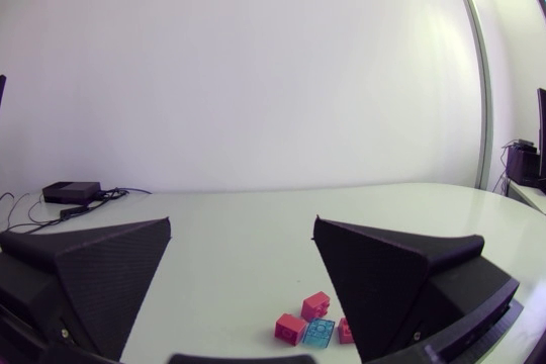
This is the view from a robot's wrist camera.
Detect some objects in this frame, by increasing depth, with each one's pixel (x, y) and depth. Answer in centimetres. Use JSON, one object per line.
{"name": "red plastic cube", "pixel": [345, 334], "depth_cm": 19.3}
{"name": "translucent blue cube", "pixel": [319, 334], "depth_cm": 20.1}
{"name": "red plastic cube", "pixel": [289, 329], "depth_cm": 20.6}
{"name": "red plastic cube", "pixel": [316, 305], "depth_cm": 23.6}
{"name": "black box", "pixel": [81, 193], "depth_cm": 64.6}

